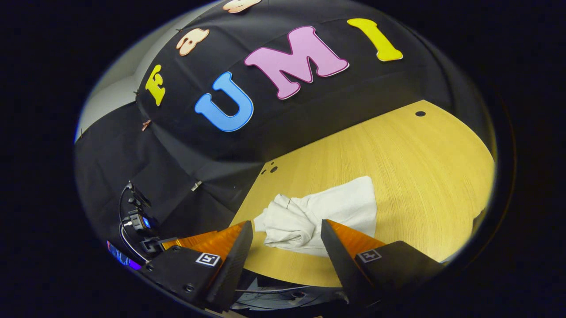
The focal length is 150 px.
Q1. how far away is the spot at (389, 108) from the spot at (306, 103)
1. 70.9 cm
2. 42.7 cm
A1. 2

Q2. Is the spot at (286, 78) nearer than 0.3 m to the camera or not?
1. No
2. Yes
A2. 1

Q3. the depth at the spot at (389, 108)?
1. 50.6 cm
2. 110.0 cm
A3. 1

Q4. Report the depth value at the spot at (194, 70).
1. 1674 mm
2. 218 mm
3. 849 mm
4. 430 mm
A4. 4

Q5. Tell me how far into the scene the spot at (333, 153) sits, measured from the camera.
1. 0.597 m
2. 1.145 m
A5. 1

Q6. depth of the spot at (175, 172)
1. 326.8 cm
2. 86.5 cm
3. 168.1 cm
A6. 2

